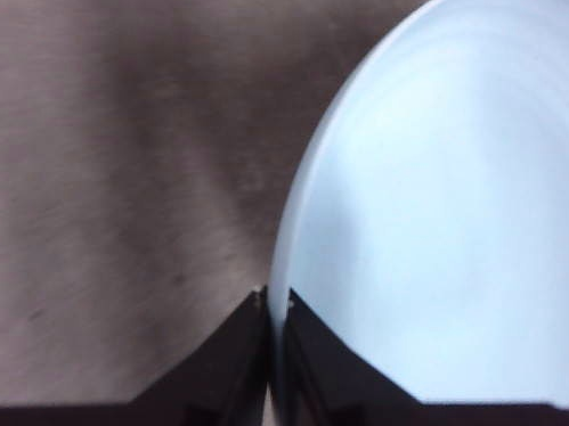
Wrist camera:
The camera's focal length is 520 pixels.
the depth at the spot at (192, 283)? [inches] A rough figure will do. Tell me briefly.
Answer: Relative to the camera, the spot at (192, 283) sits at a depth of 11 in.
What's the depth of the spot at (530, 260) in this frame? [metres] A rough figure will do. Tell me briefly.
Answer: The z-distance from the camera to the spot at (530, 260) is 0.21 m.
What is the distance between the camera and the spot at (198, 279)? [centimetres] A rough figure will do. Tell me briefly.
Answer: The spot at (198, 279) sits 29 cm from the camera.
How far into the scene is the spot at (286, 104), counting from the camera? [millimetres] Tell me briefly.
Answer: The estimated depth of the spot at (286, 104) from the camera is 311 mm.
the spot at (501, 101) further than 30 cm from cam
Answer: no
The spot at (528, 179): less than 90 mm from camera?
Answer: no
